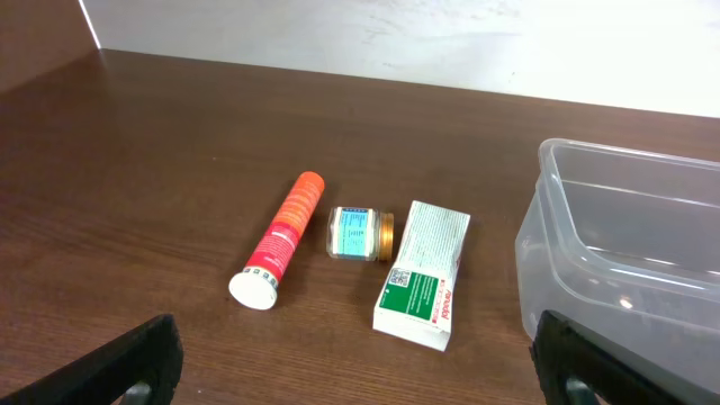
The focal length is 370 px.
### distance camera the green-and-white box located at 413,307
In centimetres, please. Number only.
24.2

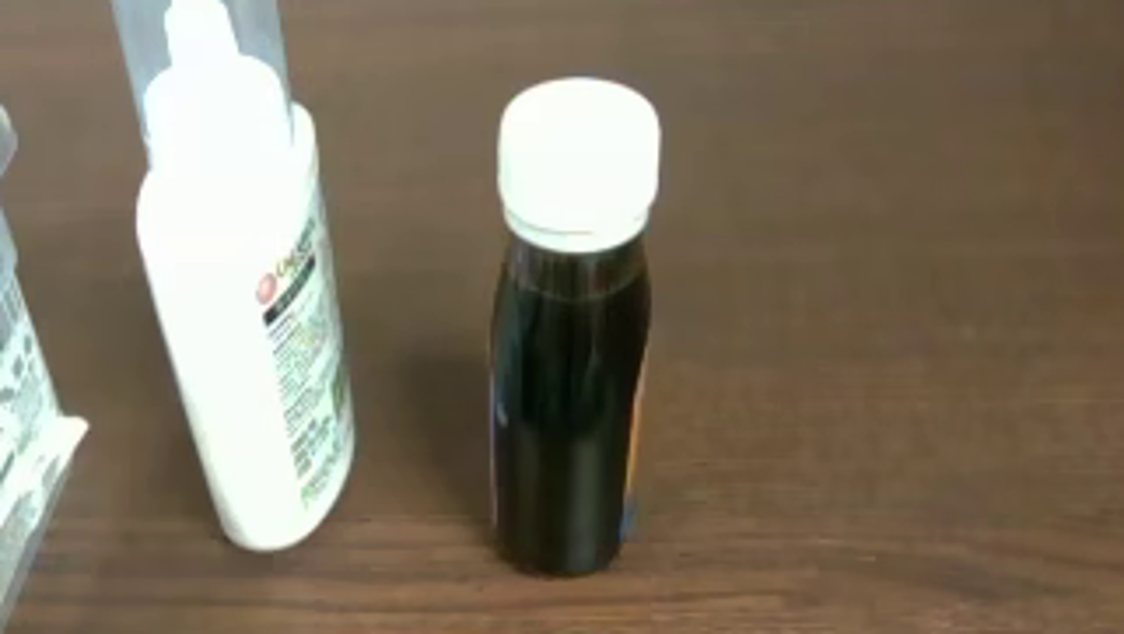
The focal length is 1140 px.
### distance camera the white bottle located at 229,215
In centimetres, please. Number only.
21.8

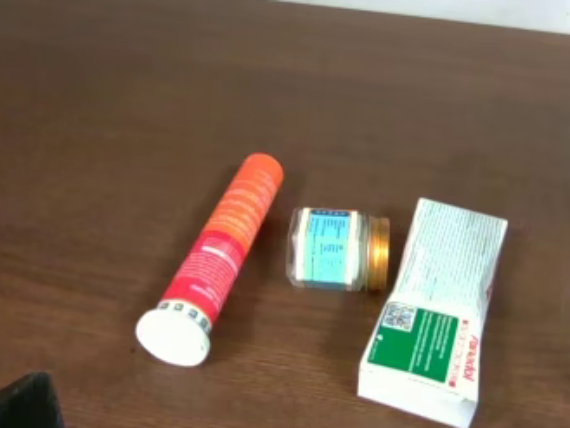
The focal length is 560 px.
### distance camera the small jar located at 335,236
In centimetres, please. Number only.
28.4

